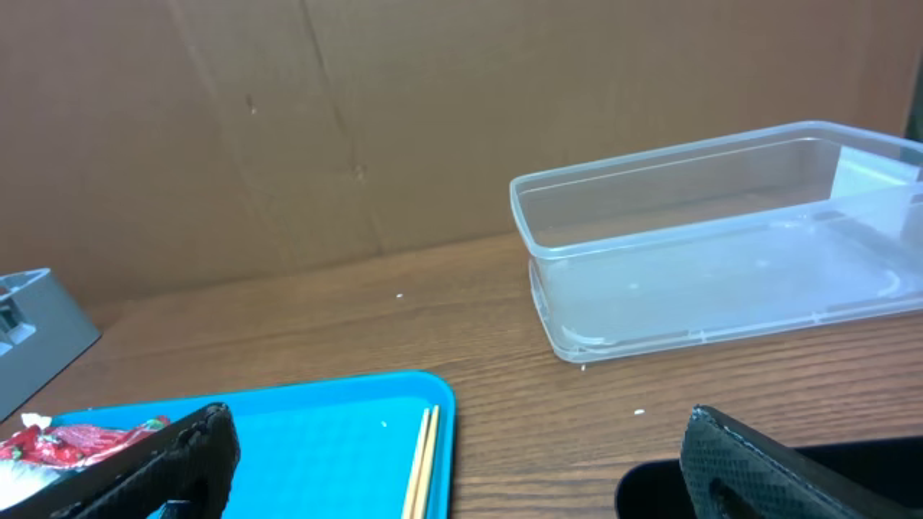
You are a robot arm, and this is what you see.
how should the end effector move to reach the chopstick at (421, 470), relative to itself
left by 24 mm / down by 182 mm / forward by 147 mm
